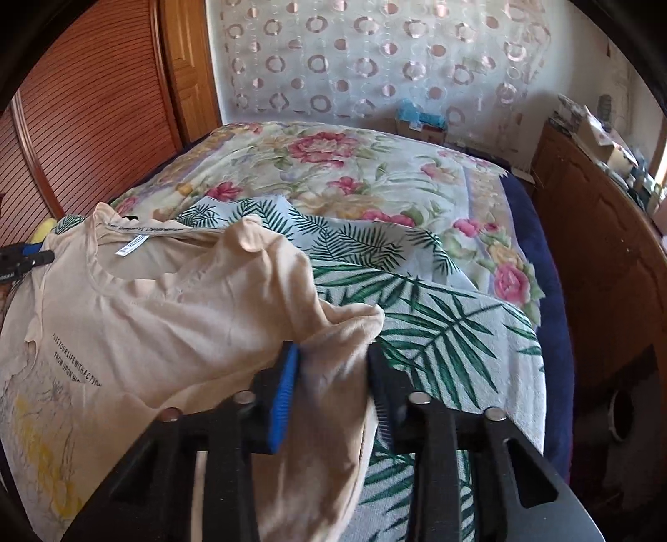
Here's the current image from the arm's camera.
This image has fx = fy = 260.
Estimate the true distance between the spot at (457, 135) and the spot at (226, 304).
Options: 171.9 centimeters | 376.6 centimeters
-> 171.9 centimeters
Estimate the distance between the camera and the spot at (226, 304).
Options: 13.1 centimeters | 7.2 centimeters
-> 13.1 centimeters
please estimate depth for the spot at (457, 135)
Options: 128.7 centimeters | 195.8 centimeters
-> 128.7 centimeters
Which of the two, the spot at (520, 437) or the spot at (511, 123), is further from the camera?
Options: the spot at (520, 437) | the spot at (511, 123)
-> the spot at (511, 123)
What is the depth value of the spot at (190, 169)?
Options: 27.9 centimeters | 43.6 centimeters | 68.1 centimeters
-> 68.1 centimeters
What depth does the camera see the spot at (195, 101) at?
Options: 14.1 centimeters | 29.7 centimeters | 132.1 centimeters | 62.6 centimeters
-> 132.1 centimeters
